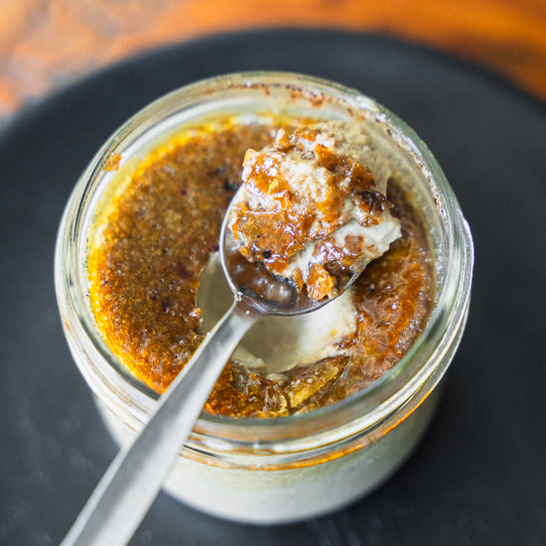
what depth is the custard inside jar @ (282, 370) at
Roughly 21.4 cm from the viewpoint.

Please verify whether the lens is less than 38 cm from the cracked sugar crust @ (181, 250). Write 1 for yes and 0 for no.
1

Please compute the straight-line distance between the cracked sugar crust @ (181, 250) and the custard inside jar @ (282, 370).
They're about 3.3 cm apart.

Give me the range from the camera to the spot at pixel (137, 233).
Maybe 22.5 cm.

